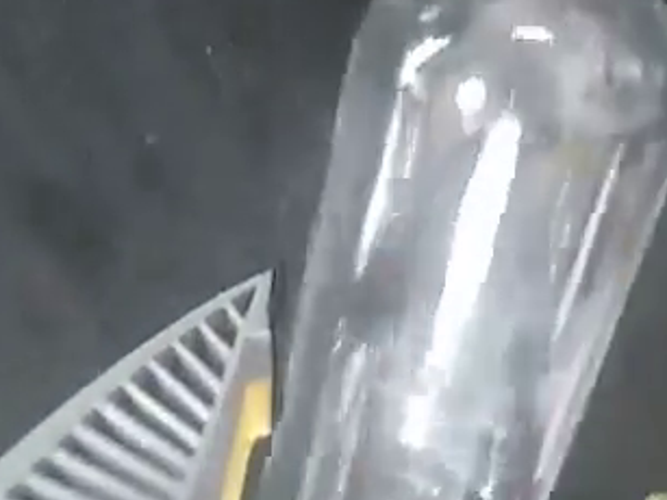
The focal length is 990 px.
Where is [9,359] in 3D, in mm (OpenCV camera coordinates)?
(-58, 19, 184)

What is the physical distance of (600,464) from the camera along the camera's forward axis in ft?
0.566

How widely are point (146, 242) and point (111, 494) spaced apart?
3.04 inches

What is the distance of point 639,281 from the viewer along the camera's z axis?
15.7cm

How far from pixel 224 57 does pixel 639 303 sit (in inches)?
3.02

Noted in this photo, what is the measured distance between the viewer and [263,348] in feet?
0.400

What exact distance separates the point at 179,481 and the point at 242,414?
17mm

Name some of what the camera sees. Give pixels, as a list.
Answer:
- bottle (476, 246)

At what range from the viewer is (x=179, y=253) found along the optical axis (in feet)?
0.552

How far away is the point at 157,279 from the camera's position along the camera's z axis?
171 mm

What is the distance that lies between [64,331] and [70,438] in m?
0.082

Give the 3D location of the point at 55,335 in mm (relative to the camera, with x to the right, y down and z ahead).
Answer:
(-49, 15, 180)

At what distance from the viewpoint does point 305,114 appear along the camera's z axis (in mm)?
154

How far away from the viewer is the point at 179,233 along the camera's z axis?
167mm

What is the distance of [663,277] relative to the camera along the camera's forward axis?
0.155m
